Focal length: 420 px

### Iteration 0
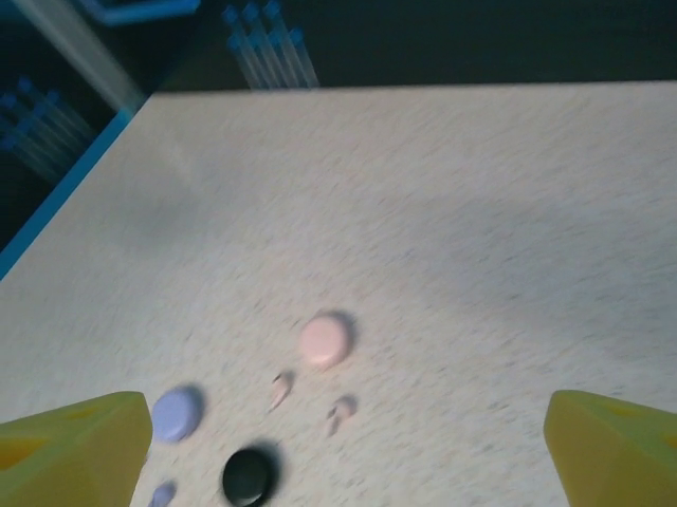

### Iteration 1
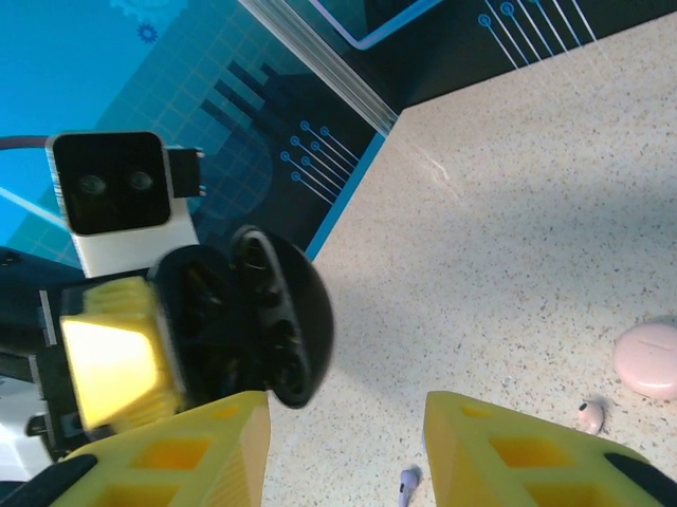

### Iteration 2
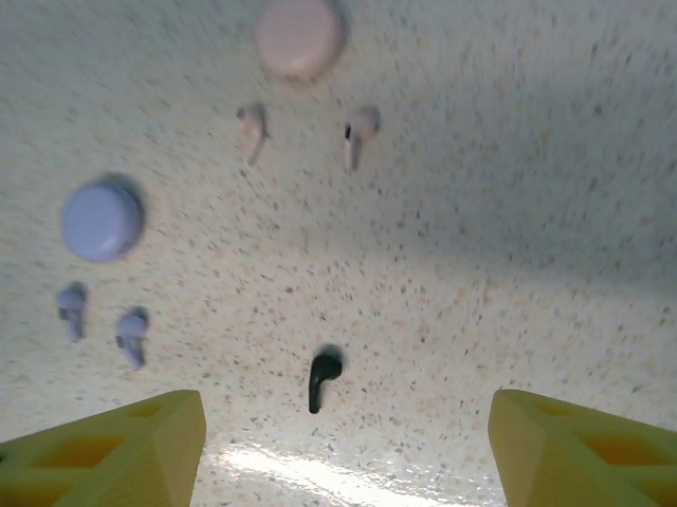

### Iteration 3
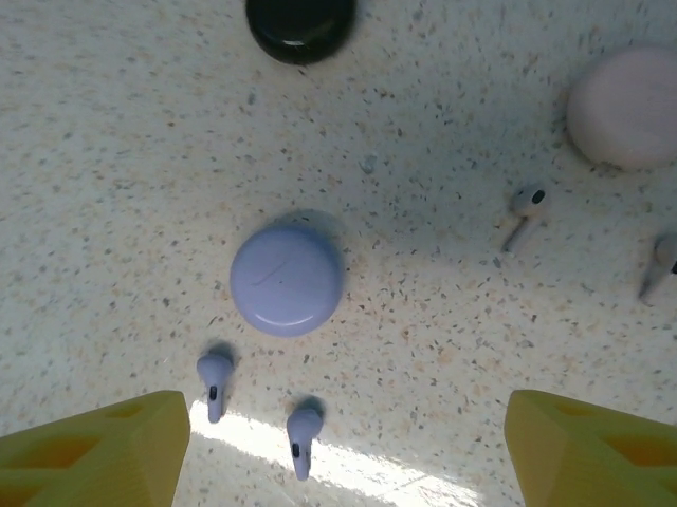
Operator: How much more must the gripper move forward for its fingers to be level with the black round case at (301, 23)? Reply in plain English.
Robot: Estimated 0.133 m.
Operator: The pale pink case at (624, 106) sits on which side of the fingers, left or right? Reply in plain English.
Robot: Looks like right.
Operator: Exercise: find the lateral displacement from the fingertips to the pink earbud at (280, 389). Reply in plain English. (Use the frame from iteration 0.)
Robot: It comes to 0.056 m left.
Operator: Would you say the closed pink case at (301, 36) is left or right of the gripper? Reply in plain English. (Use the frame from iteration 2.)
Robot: From what I can see, left.
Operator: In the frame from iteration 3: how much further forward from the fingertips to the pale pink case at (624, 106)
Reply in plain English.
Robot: 0.103 m more.
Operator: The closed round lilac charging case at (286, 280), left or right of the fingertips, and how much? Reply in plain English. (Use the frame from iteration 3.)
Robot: I'd say 0.024 m left.
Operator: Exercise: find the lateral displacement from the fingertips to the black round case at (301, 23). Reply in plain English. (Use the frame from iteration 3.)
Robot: My estimate is 0.019 m left.
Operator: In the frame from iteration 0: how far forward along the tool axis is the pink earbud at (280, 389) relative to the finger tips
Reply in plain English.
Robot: That'd be 0.216 m.
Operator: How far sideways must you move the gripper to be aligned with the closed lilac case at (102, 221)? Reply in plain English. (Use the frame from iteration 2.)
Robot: Roughly 0.142 m left for the closed lilac case at (102, 221).
